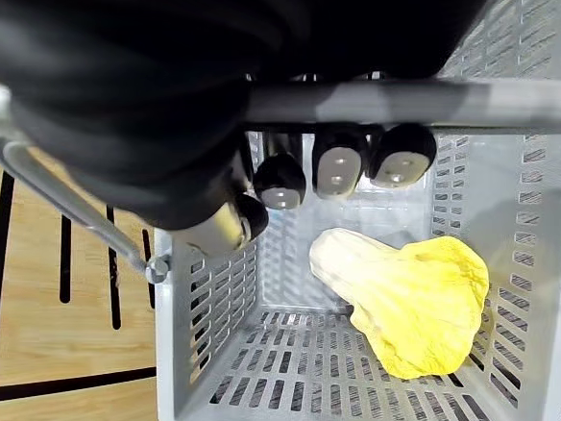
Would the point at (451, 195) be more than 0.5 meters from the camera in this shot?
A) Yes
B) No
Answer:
B
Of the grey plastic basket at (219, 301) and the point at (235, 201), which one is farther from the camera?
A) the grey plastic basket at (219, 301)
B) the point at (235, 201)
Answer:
A
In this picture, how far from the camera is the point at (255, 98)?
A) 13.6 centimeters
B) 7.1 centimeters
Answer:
B
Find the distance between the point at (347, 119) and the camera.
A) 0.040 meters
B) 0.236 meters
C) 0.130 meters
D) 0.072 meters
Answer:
D
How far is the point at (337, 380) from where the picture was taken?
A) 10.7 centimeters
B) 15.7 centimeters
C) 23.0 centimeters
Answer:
C
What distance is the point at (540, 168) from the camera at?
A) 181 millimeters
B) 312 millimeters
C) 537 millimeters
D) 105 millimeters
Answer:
A
